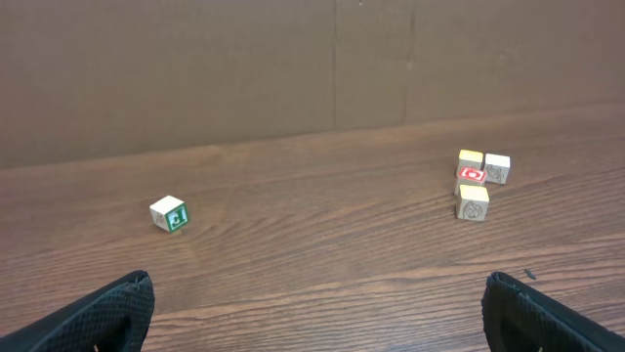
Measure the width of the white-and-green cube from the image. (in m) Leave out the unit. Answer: 0.042
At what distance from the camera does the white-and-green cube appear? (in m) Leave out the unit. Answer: 0.368
